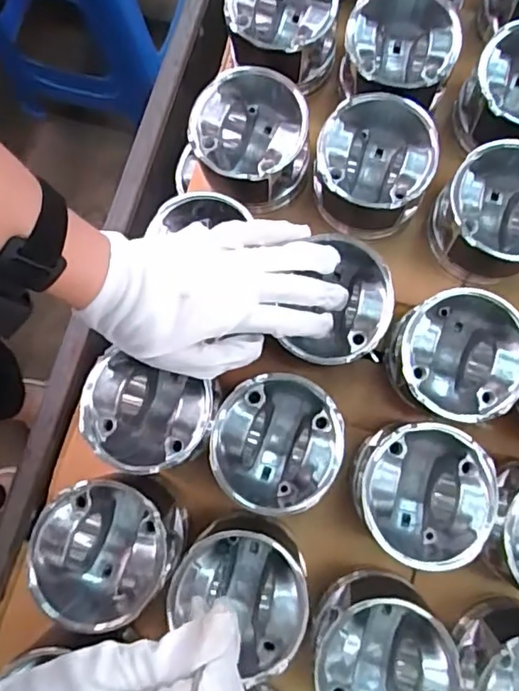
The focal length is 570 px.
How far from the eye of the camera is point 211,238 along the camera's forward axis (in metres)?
0.399

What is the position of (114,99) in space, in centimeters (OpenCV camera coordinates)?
(-28.6, -48.8, 110.1)

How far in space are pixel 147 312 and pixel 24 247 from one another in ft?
0.295

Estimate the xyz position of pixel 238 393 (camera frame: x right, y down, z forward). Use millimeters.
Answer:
(-14, 33, 404)

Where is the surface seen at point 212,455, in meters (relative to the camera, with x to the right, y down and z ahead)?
(-0.032, 0.075, 0.400)

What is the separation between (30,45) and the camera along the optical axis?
119.0 centimetres

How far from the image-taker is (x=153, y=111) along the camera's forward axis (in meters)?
0.508

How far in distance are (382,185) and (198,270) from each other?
182 millimetres

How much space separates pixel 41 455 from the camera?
481 millimetres

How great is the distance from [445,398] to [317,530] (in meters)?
0.151

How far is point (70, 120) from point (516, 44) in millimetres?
1062

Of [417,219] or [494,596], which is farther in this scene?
[417,219]

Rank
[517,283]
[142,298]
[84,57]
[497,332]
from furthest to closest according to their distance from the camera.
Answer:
1. [84,57]
2. [517,283]
3. [497,332]
4. [142,298]

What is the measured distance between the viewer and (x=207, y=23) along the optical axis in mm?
525

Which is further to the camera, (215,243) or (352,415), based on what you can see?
(352,415)

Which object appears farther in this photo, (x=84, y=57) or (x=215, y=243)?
(x=84, y=57)

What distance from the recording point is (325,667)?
38.2cm

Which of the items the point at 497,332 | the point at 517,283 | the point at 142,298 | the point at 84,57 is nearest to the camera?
the point at 142,298

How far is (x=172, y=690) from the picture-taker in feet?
0.843

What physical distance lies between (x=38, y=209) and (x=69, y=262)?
0.035 meters

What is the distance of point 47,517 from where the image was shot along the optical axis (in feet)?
1.318

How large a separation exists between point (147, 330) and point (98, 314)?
0.034 metres

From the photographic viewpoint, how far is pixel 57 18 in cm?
112.1
